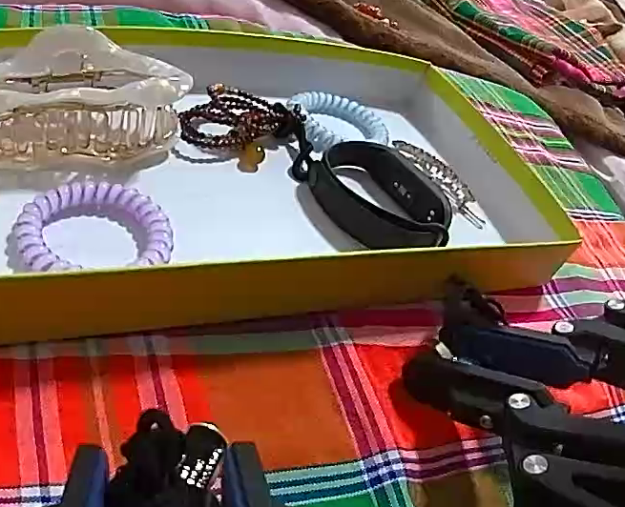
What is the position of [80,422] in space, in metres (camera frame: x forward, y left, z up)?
(0.148, 0.063, -0.047)

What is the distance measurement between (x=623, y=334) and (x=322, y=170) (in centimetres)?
13.7

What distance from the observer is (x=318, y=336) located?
203 mm

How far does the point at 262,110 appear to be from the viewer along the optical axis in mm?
272

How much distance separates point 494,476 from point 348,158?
6.10 inches

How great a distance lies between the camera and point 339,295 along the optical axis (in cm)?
20.4

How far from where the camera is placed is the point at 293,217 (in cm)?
24.1

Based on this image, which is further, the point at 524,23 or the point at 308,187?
the point at 524,23

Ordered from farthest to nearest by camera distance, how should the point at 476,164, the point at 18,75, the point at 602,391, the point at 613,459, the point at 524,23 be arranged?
the point at 524,23, the point at 476,164, the point at 602,391, the point at 18,75, the point at 613,459

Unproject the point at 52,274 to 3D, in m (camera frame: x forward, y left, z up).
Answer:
(0.140, 0.066, -0.005)

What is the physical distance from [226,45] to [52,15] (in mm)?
117

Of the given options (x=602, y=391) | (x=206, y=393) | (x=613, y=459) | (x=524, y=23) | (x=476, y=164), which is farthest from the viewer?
(x=524, y=23)

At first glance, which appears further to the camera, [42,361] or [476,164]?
[476,164]

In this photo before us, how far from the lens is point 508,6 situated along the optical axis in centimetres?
88.6

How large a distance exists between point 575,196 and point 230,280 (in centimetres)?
29.5

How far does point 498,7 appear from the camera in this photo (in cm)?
84.8

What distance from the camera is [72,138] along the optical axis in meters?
0.21

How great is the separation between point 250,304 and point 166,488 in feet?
0.30

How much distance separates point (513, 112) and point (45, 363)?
39.6 centimetres

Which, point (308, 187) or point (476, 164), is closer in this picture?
point (308, 187)

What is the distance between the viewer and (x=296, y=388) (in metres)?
0.18

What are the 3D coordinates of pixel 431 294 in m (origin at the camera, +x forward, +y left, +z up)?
(0.232, -0.048, -0.016)

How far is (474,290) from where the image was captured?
0.739 feet
